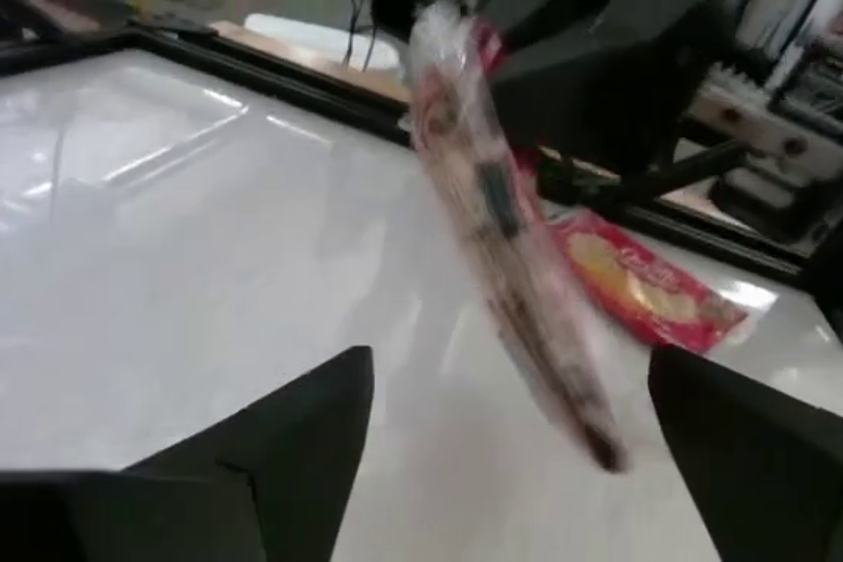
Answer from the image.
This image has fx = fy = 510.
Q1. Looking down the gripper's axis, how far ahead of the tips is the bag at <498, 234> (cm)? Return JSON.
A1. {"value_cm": 0.6}

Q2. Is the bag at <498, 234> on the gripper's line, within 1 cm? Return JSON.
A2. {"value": false}

